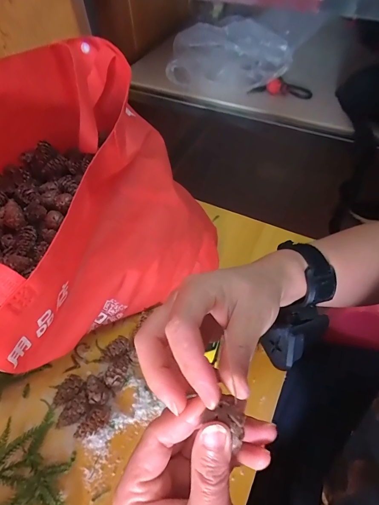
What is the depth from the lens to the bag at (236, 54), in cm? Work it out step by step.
Edges: (167, 64), (290, 63)
Actual span across the view ≈ 23.9 cm
Span in pixels = √((290 − 167)² + (64 − 63)²) = 123 px
Focal length ≈ 310 px
Depth = focal length × actual span ÷ span in pixels = 310 × 23.9 ÷ 123 = 60.2 cm
